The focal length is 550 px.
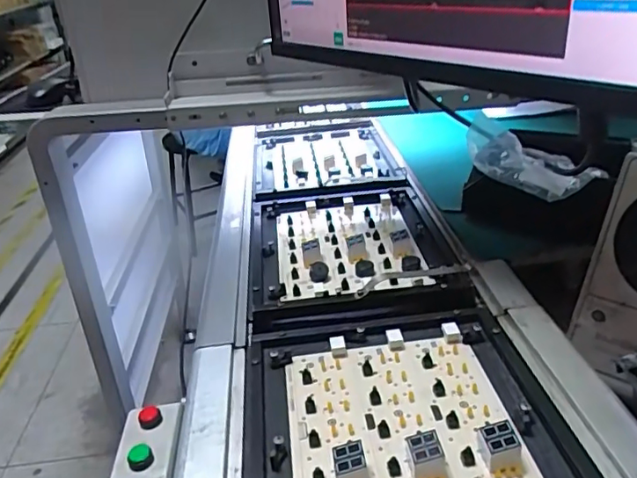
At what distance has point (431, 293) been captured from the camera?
563 millimetres

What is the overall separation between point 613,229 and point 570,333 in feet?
0.346

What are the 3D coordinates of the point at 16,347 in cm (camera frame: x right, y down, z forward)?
(-99.1, 35.6, 179.6)

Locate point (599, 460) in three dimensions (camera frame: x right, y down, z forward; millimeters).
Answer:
(192, 152, 375)

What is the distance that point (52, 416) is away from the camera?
4.807 ft

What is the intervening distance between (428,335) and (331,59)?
31.0 centimetres

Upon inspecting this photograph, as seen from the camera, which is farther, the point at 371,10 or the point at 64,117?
the point at 64,117

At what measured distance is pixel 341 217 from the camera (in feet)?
2.479

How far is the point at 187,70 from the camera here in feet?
2.673

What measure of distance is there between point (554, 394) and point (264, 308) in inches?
10.95

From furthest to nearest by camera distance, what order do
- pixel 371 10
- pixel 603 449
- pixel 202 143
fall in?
pixel 202 143 → pixel 371 10 → pixel 603 449

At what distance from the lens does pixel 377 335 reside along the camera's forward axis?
51.6 cm

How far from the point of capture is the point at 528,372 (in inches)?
17.80

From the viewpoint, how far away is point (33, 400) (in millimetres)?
1512

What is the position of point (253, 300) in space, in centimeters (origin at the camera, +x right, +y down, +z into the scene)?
(-6.7, 6.4, 56.5)

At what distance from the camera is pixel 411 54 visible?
20.12 inches

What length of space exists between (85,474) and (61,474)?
0.219 ft

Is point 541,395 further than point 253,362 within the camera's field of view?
No

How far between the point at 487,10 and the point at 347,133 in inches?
24.61

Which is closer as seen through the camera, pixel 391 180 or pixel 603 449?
pixel 603 449

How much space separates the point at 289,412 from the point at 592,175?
417 millimetres

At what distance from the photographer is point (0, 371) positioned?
1696mm

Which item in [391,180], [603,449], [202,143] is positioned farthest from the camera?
[202,143]
